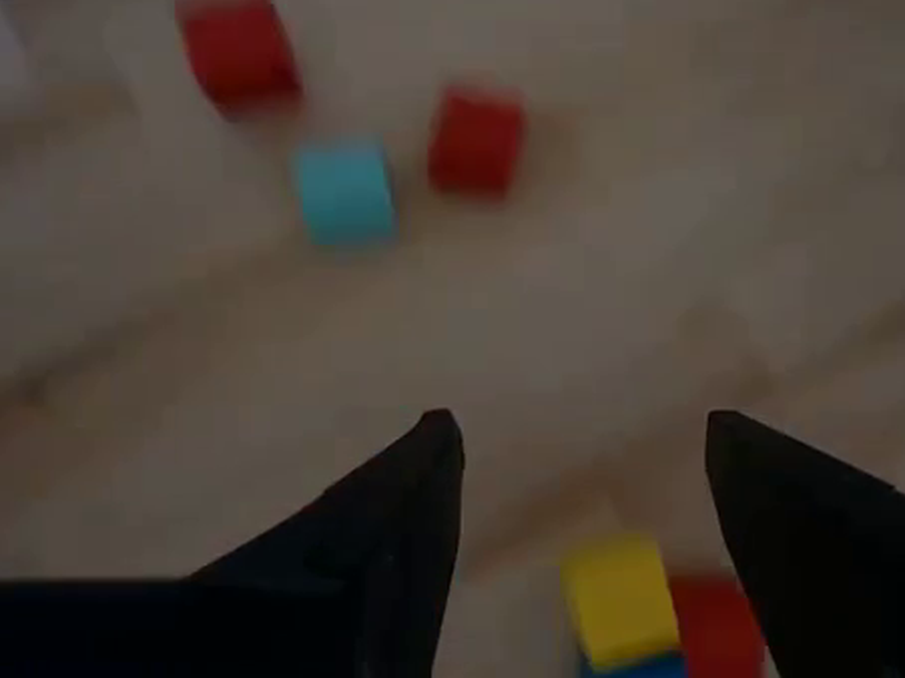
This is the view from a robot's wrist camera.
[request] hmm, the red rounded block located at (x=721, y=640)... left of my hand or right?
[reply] right
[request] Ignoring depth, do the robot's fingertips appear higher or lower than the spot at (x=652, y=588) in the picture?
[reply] higher
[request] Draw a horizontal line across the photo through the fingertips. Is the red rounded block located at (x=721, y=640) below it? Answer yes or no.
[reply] yes
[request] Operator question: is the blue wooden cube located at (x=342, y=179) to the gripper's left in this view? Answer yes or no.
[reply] yes
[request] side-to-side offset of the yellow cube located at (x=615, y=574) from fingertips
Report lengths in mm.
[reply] 16 millimeters right
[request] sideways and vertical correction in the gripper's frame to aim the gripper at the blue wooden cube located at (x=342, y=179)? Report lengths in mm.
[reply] 76 millimeters left, 26 millimeters up
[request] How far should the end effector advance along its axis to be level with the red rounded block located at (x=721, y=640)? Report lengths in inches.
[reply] 3 inches
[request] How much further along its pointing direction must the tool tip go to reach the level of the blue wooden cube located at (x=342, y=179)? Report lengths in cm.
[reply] 13 centimeters
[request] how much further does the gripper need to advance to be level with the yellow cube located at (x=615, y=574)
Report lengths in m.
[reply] 0.07 meters
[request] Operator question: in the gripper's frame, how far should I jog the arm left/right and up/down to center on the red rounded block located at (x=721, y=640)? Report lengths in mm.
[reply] 53 millimeters right, 119 millimeters down
